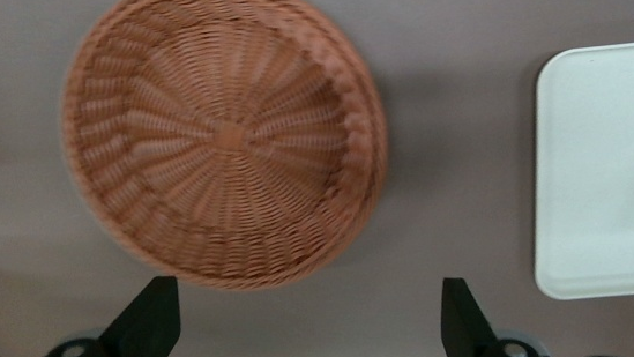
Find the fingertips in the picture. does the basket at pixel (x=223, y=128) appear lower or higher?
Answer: higher
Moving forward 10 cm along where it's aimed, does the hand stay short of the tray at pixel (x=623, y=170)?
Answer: yes
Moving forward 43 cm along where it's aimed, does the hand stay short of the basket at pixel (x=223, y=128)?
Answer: no
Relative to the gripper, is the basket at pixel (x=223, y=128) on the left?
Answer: yes
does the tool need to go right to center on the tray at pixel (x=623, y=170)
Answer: yes
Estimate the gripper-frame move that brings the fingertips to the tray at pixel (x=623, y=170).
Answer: right 28.9 cm, down 2.5 cm, forward 27.9 cm
